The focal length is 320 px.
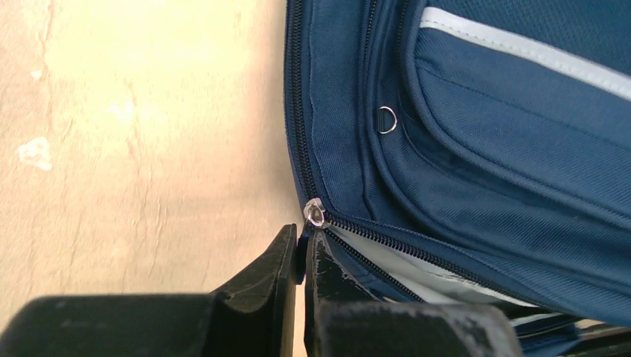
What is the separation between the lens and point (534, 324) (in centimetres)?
27.6

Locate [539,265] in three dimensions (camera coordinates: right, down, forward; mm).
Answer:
(127, 50, 184)

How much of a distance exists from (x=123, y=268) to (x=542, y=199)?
25.3cm

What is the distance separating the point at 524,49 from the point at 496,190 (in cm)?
8.0

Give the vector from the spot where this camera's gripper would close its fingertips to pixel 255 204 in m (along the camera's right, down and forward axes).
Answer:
(-0.034, -0.009, 0.058)

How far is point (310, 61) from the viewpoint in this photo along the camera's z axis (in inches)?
6.94

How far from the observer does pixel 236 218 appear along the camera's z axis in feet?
0.675

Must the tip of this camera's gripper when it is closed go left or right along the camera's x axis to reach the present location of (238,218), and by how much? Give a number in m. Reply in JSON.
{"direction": "left", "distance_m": 0.045}

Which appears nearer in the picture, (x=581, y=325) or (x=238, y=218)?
(x=238, y=218)

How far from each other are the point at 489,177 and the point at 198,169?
0.170 meters

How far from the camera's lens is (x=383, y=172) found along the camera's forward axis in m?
0.182

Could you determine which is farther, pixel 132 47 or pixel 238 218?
pixel 238 218

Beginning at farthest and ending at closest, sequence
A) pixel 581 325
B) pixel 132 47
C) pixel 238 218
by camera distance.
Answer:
pixel 581 325, pixel 238 218, pixel 132 47

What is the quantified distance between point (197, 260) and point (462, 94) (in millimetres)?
189

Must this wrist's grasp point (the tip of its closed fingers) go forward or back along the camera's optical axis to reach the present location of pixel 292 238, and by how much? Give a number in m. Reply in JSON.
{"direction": "back", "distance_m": 0.024}

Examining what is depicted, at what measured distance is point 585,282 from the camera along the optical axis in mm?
186

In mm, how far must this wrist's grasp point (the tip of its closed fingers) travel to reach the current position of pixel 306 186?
34

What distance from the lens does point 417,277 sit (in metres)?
0.209

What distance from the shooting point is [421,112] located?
0.174 metres

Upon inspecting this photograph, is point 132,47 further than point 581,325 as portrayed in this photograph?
No

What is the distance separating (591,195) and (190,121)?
0.232 metres

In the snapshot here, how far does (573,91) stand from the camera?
0.177 meters

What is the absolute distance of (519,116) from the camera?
17.8cm

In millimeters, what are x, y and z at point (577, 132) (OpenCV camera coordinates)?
(144, -26, 178)

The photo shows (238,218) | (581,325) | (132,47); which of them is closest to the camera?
(132,47)

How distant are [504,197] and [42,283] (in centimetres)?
27.6

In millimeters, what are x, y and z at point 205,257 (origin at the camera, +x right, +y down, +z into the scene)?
(-74, 51, 207)
